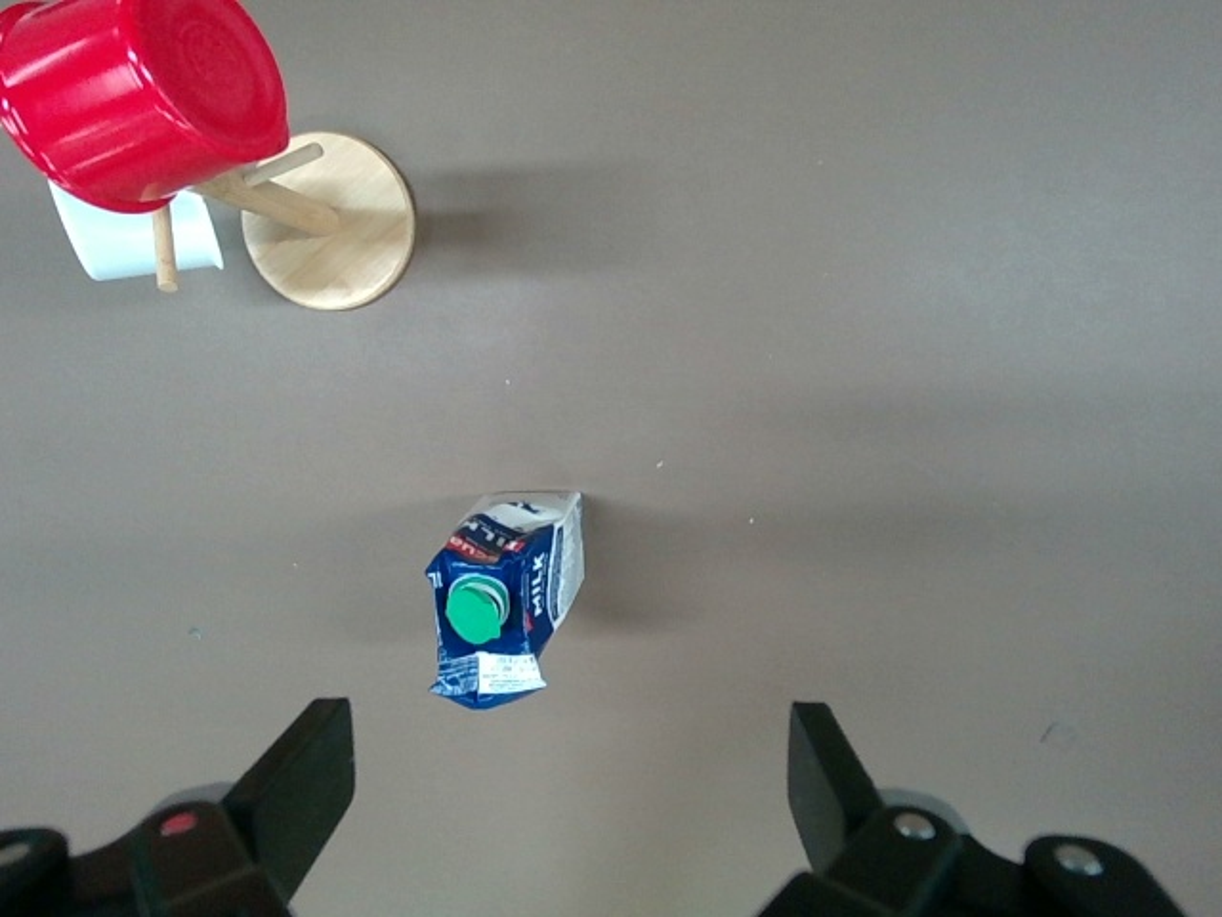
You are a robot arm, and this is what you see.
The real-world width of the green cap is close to 32 millimeters.
